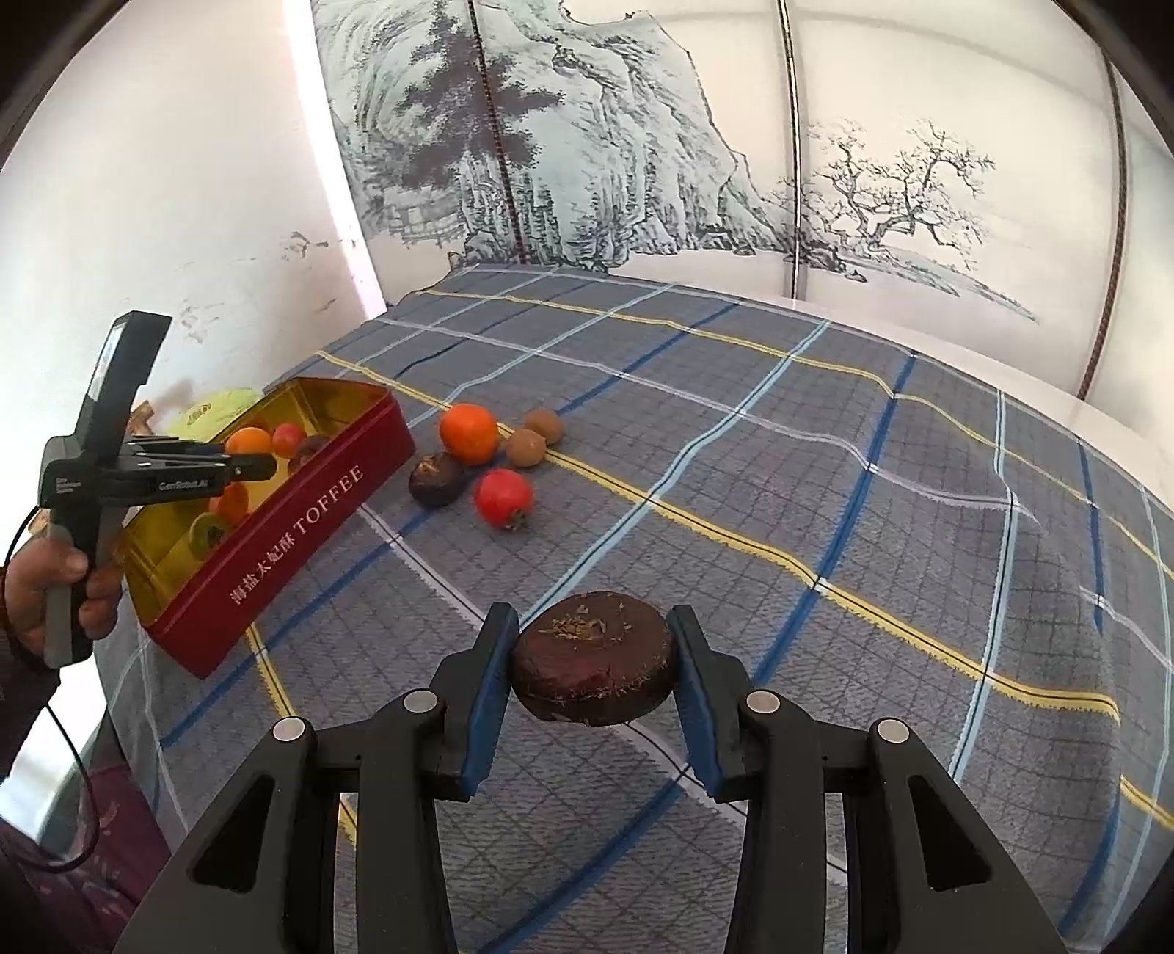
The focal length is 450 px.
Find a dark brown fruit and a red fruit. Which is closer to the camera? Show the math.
Dark brown fruit: at (596, 660), depth ≈ 9.7 cm
Red fruit: at (503, 498), depth ≈ 23.3 cm
Depths: 9.7 < 23.3
Closer to the camera: dark brown fruit
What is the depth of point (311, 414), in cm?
37.9
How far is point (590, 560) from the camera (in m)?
0.225
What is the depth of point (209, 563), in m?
0.182
